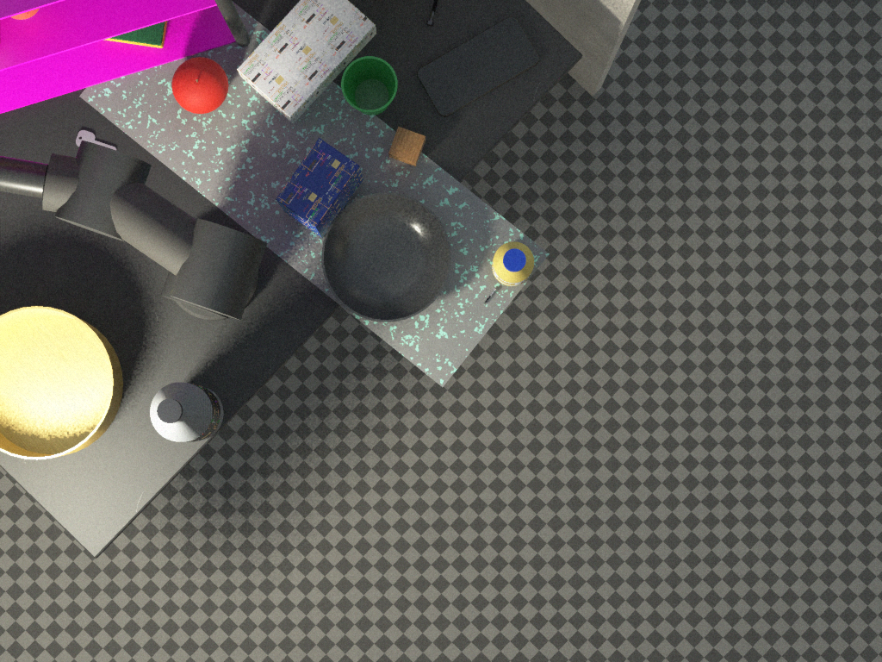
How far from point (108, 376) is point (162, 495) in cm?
72.9

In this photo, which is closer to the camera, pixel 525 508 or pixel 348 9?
pixel 348 9

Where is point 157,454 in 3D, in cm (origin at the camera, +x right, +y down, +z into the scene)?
(-38.3, 16.7, 311.2)

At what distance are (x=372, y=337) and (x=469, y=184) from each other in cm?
30.2

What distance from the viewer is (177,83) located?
3.075 metres

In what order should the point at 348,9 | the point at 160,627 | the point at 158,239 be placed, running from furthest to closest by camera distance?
the point at 160,627, the point at 348,9, the point at 158,239

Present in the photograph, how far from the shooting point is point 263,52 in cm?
307.0

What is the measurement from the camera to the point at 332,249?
10.172 ft

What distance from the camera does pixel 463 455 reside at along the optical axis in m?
3.815

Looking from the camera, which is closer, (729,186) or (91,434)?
(91,434)

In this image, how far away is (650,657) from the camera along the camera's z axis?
149.58 inches

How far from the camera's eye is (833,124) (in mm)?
3840

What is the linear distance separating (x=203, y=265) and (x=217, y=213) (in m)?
0.328

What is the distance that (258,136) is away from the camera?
313.2 cm

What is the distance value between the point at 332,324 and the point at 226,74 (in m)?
0.776

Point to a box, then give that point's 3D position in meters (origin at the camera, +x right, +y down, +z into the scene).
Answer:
(320, 187), at (-0.155, -0.185, 2.964)

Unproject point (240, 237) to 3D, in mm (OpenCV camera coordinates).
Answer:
(-245, -114, 2813)

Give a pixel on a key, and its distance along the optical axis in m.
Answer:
[90, 138], 3.128 m

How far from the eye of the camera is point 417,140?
3092 mm
